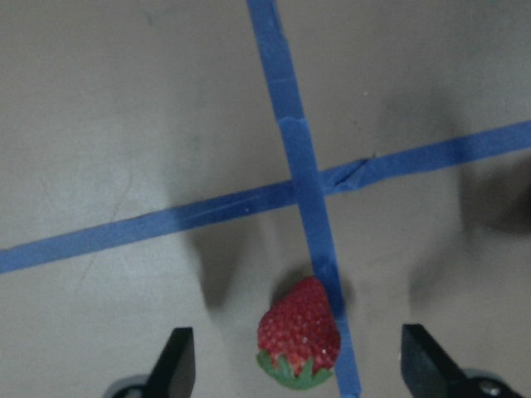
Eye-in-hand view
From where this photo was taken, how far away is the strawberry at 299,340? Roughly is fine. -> 13 cm
